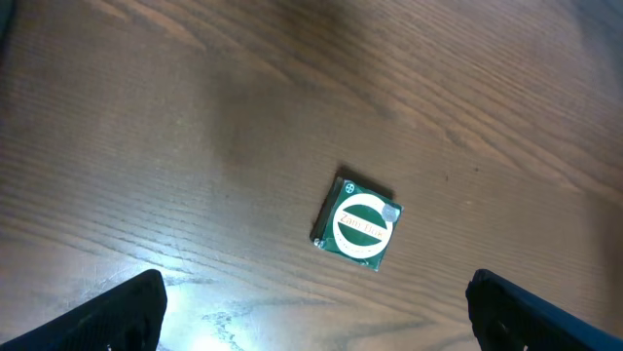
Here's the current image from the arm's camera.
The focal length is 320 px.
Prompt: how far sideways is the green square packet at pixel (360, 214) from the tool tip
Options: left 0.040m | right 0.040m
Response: right 0.040m

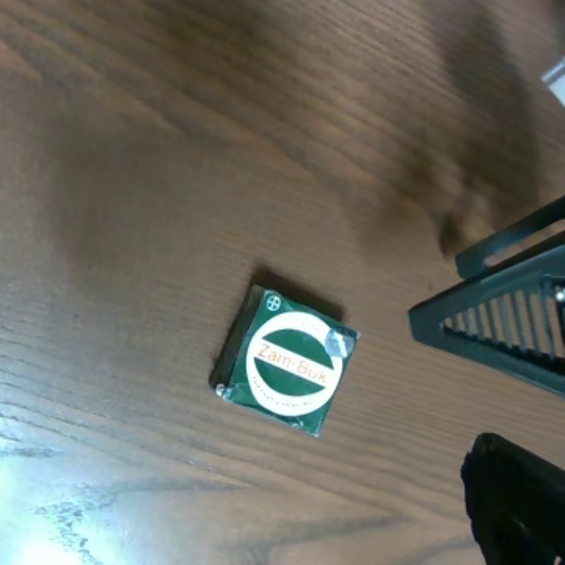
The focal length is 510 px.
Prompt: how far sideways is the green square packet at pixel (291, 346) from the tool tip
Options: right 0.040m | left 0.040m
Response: right 0.040m

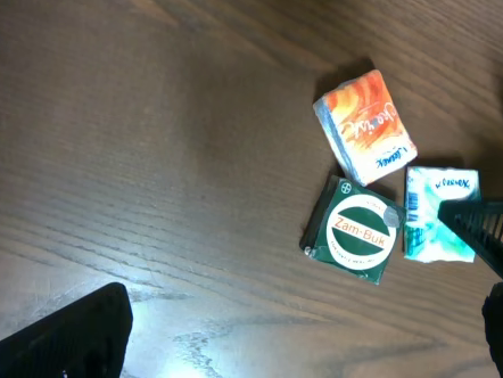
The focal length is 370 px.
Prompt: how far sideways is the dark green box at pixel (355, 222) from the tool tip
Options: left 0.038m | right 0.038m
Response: right 0.038m

